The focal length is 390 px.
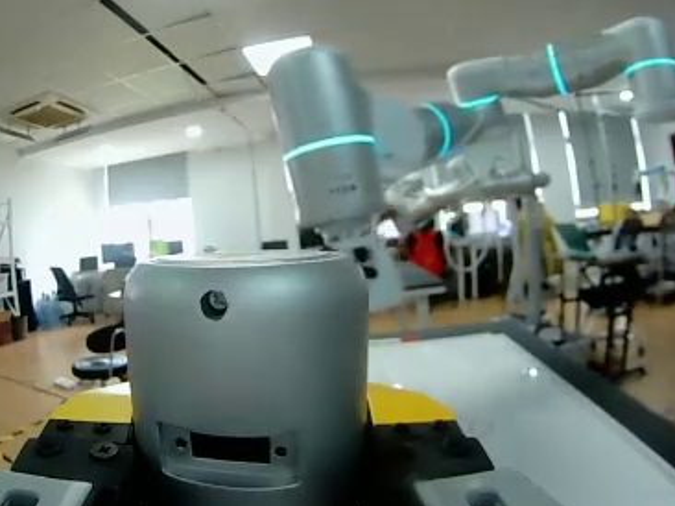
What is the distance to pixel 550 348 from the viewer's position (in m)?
0.622

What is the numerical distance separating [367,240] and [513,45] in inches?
153.14

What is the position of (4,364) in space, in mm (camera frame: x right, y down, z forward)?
(-2888, 1115, 2460)

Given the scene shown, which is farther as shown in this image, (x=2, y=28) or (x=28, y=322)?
(x=28, y=322)

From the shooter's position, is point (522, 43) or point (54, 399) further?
point (522, 43)

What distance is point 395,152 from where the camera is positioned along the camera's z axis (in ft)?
1.471

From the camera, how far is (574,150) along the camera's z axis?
4.569m

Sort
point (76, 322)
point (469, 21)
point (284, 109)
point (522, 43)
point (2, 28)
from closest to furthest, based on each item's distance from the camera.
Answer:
point (284, 109)
point (2, 28)
point (469, 21)
point (522, 43)
point (76, 322)

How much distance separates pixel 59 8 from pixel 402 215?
248.6cm

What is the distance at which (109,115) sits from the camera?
12.610ft

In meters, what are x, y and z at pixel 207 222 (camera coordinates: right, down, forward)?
(-1.772, -0.408, 5.136)

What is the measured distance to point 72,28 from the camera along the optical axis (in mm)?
1963

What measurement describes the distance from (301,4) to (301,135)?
2630mm

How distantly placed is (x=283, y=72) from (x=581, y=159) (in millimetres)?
5484

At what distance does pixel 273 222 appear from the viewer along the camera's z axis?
5.201 m

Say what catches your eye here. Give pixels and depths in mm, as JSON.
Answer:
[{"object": "probe", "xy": [248, 392], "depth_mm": 65}]

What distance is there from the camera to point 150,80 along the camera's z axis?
3.171m

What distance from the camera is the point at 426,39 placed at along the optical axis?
3144 mm
